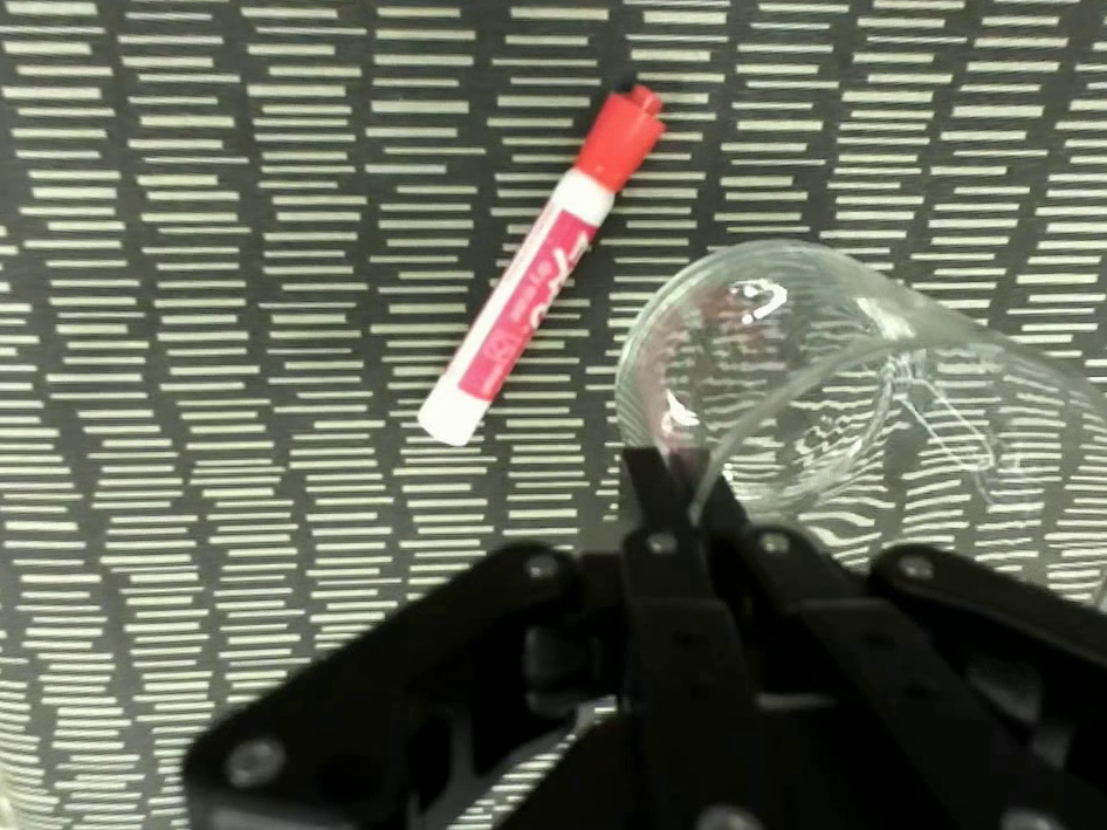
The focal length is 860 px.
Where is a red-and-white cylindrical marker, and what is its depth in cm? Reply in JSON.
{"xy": [628, 129], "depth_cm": 24.0}
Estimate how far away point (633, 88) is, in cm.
24.9
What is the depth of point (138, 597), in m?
0.307
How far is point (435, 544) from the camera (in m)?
0.307
